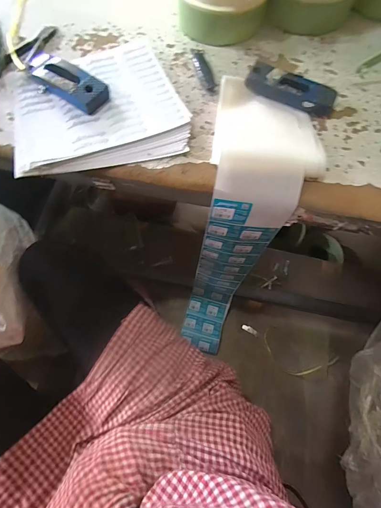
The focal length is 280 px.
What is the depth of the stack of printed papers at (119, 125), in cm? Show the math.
Edges: (13, 143), (192, 115)
Actual size across the view: about 27.3 cm
Size in the image = sqrt((192 - 13)^2 + (143 - 115)^2) = 181 px
Depth = focal length * actual size / size in the image = 280 * 27.3 / 181 = 42.2 cm
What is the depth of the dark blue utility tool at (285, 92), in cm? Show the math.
Edges: (248, 73), (333, 106)
Actual size across the view: about 14.0 cm
Size in the image = sqrt((333 - 248)^2 + (106 - 73)^2) = 91 px
Depth = focal length * actual size / size in the image = 280 * 14.0 / 91 = 43.1 cm
